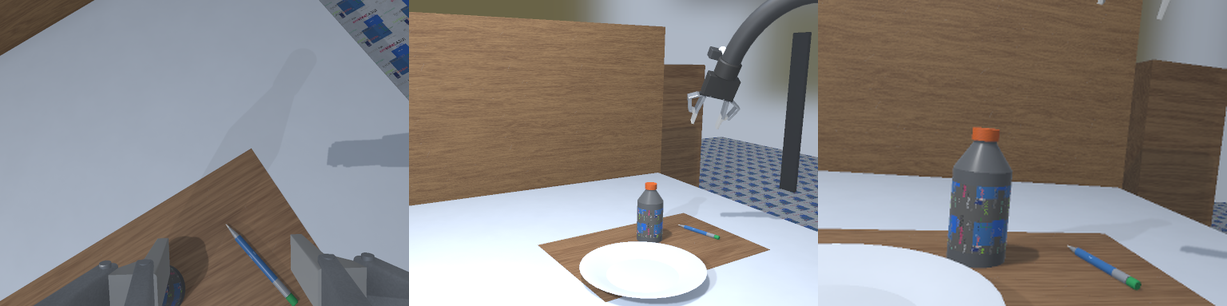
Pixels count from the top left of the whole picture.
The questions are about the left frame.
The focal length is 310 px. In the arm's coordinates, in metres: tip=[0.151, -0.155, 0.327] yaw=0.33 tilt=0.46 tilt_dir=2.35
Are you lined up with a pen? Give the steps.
Pen: pixel (264, 267)
Spot straight below the gripper: (261, 256)
Offset right in the picture: about 0.002 m
Offset up in the picture: about -0.015 m
Picture right, in the arm's axes = (cos(yaw), sin(yaw)) = (cos(0.33), sin(0.33)) = (0.946, 0.324)
Picture up, in the arm's axes = (-sin(yaw), cos(yaw)) = (-0.324, 0.946)
Move = offset right * picture right + offset up * picture up = 0.002 * (0.946, 0.324) + (-0.015) * (-0.324, 0.946) = (0.007, -0.014) m
Target = tip + move = (0.151, -0.155) + (0.007, -0.014) = (0.158, -0.169) m
Distance to move = sqrt(0.007^2 + (-0.014)^2) = 0.016 m
Lined up (within 0.02 m)? 0.016 < 0.02, so yes
